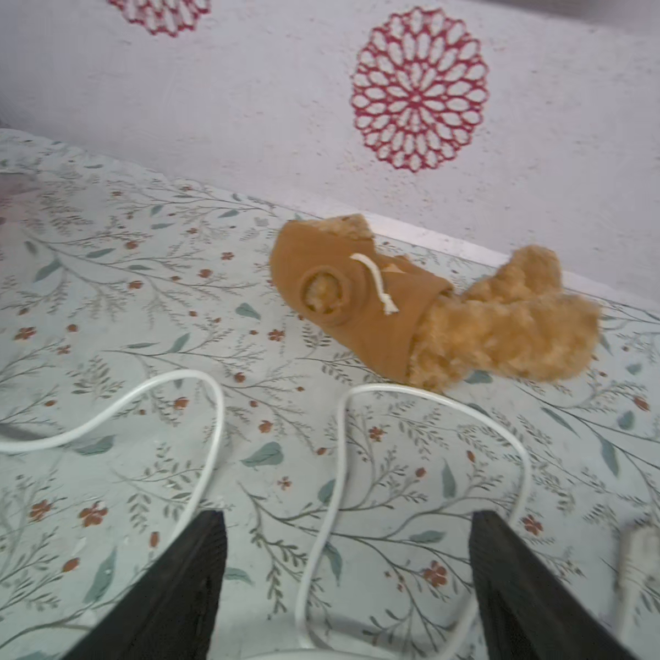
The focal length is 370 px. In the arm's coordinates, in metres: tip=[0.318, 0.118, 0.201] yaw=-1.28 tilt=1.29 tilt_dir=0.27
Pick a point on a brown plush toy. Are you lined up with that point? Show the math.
Brown plush toy: at (518, 328)
Going straight down, the gripper lands at: (320, 658)
Error right in the image: about 0.136 m
Error up in the image: about 0.171 m
Image right, in the arm's axes = (cos(yaw), sin(yaw)) = (cos(-1.28), sin(-1.28)) = (0.287, -0.958)
Image up, in the arm's axes = (-sin(yaw), cos(yaw)) = (0.958, 0.287)
Move = error right * image right + error up * image up = 0.136 * (0.287, -0.958) + 0.171 * (0.958, 0.287) = (0.203, -0.081) m
Goal = tip + move = (0.318, 0.118) + (0.203, -0.081) = (0.521, 0.037) m
Distance to move = sqrt(0.203^2 + (-0.081)^2) = 0.219 m
Lined up (within 0.02 m)? 0.219 >= 0.02, so no
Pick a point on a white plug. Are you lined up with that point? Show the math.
White plug: at (650, 553)
Going straight down, the gripper lands at: (320, 658)
Error right in the image: about 0.235 m
Error up in the image: about 0.058 m
Image right, in the arm's axes = (cos(yaw), sin(yaw)) = (cos(-1.28), sin(-1.28)) = (0.287, -0.958)
Image up, in the arm's axes = (-sin(yaw), cos(yaw)) = (0.958, 0.287)
Move = error right * image right + error up * image up = 0.235 * (0.287, -0.958) + 0.058 * (0.958, 0.287) = (0.123, -0.208) m
Goal = tip + move = (0.318, 0.118) + (0.123, -0.208) = (0.441, -0.090) m
Distance to move = sqrt(0.123^2 + (-0.208)^2) = 0.242 m
Lined up (within 0.02 m)? 0.242 >= 0.02, so no
